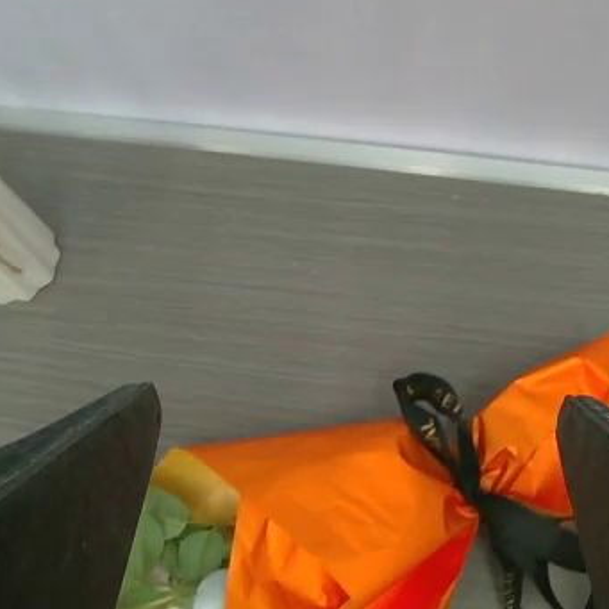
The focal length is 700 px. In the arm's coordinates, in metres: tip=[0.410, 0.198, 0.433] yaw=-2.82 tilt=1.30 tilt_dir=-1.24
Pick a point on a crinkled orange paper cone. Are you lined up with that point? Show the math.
Crinkled orange paper cone: at (354, 536)
Where the gripper would land if it went straight down: (389, 558)
Offset right in the image ≈ -0.022 m
Offset up in the image ≈ 0.013 m
Image right, in the arm's axes = (cos(yaw), sin(yaw)) = (cos(-2.82), sin(-2.82)) = (-0.949, -0.316)
Image up, in the arm's axes = (-sin(yaw), cos(yaw)) = (0.316, -0.949)
Move = offset right × image right + offset up × image up = -0.022 × (-0.949, -0.316) + 0.013 × (0.316, -0.949) = (0.025, -0.005) m
Goal = tip + move = (0.410, 0.198) + (0.025, -0.005) = (0.435, 0.193) m
Length of the move = √(0.025² + (-0.005)²) = 0.025 m
Lined up (within 0.02 m)? 0.025 ≥ 0.02, so no
